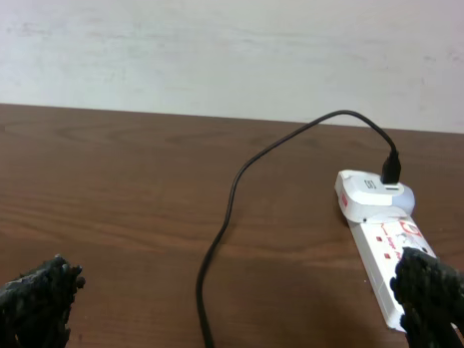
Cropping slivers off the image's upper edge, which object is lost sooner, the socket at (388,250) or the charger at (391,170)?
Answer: The charger
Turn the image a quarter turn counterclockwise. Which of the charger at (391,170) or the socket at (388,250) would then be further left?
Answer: The charger
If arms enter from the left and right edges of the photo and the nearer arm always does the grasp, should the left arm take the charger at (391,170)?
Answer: No
